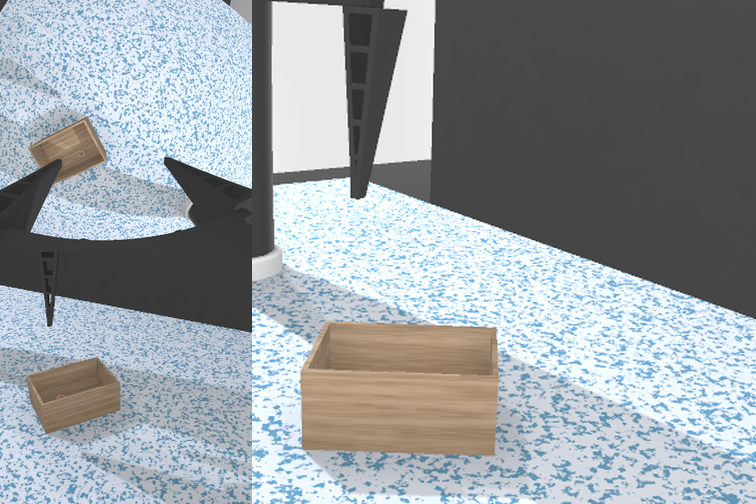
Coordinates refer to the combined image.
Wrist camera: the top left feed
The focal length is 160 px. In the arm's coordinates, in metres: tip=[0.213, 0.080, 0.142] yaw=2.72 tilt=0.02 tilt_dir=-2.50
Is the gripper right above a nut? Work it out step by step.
Nut: at (82, 151)
Where the gripper would land: (108, 133)
Gap right in the picture ≈ -0.048 m
Gap up in the picture ≈ -0.032 m
Picture right, in the arm's axes = (cos(yaw), sin(yaw)) = (cos(2.72), sin(2.72)) = (-0.912, 0.409)
Picture up, in the arm's axes = (-sin(yaw), cos(yaw)) = (-0.409, -0.912)
Move = gap right × picture right + gap up × picture up = -0.048 × (-0.912, 0.409) + (-0.032) × (-0.409, -0.912) = (0.057, 0.010) m
Target = tip + move = (0.213, 0.080) + (0.057, 0.010) = (0.270, 0.090) m
Distance to move = √(0.057² + 0.010²) = 0.058 m
Lined up (within 0.02 m)? 0.058 ≥ 0.02, so no
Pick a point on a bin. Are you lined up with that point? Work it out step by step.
Bin: at (70, 149)
Where the gripper would land: (108, 133)
Gap right in the picture ≈ -0.073 m
Gap up in the picture ≈ -0.031 m
Picture right, in the arm's axes = (cos(yaw), sin(yaw)) = (cos(2.72), sin(2.72)) = (-0.912, 0.409)
Picture up, in the arm's axes = (-sin(yaw), cos(yaw)) = (-0.409, -0.912)
Move = gap right × picture right + gap up × picture up = -0.073 × (-0.912, 0.409) + (-0.031) × (-0.409, -0.912) = (0.079, -0.002) m
Target = tip + move = (0.213, 0.080) + (0.079, -0.002) = (0.292, 0.078) m
Distance to move = √(0.079² + (-0.002)²) = 0.079 m
Lined up (within 0.02 m)? 0.079 ≥ 0.02, so no
